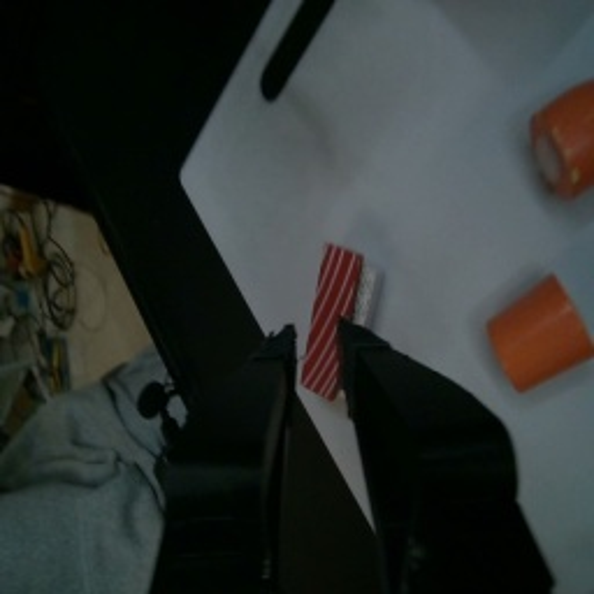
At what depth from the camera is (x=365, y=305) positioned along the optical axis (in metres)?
0.24

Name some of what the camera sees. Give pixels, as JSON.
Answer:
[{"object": "white cutting board", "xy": [442, 140]}, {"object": "assembled salmon sushi", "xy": [344, 291]}]

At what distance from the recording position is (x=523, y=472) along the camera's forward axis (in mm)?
220
